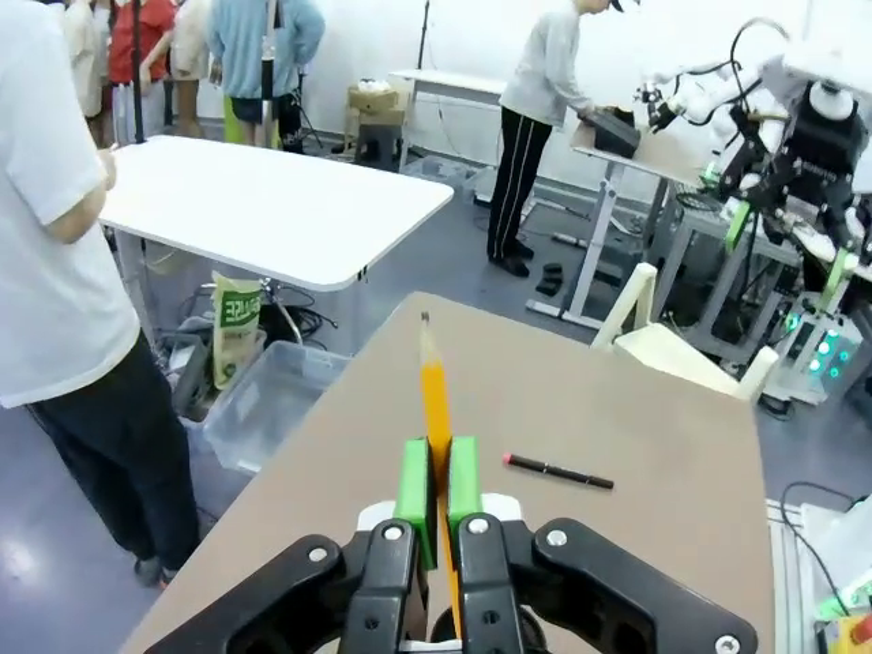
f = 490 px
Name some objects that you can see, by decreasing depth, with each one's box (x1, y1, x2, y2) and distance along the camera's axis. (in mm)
clear plastic bin: [401, 155, 478, 191]; 3947 mm
cardboard box: [358, 109, 405, 127]; 3795 mm
cardboard box: [347, 87, 399, 113]; 3696 mm
white table: [390, 69, 507, 169]; 3215 mm
black slipper: [510, 240, 534, 260]; 2969 mm
black slipper: [489, 256, 530, 278]; 2892 mm
white table: [526, 125, 706, 330]; 2095 mm
green and white bag: [213, 271, 262, 390]; 1620 mm
clear plastic bin: [203, 342, 349, 474]; 1576 mm
clear plastic bin: [178, 330, 267, 452]; 1449 mm
cream chair: [591, 263, 778, 403]; 1165 mm
white table: [101, 136, 454, 354]; 1003 mm

